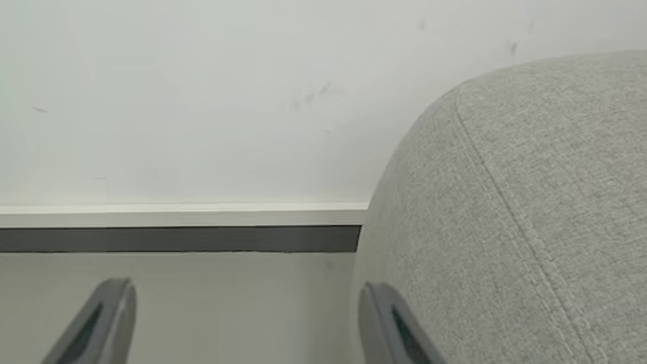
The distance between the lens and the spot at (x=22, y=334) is 567 millimeters.
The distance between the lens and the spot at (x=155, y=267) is 673 millimeters.
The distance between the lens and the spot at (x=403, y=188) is 330 millimeters.
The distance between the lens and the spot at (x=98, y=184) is 641 millimeters.
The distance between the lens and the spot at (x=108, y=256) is 685 millimeters.
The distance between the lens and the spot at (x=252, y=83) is 592 millimeters.
